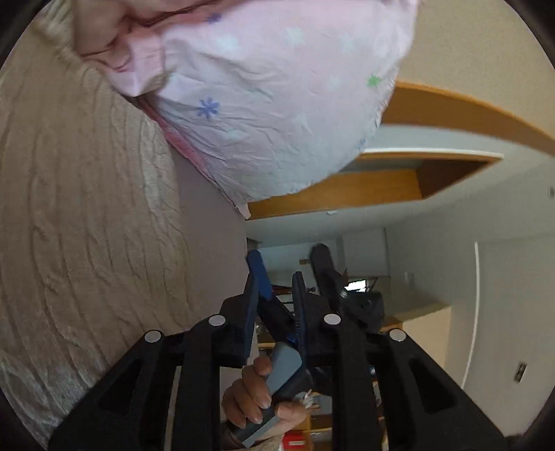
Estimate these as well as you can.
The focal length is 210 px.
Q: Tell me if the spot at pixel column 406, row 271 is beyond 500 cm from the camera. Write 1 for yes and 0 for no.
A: 0
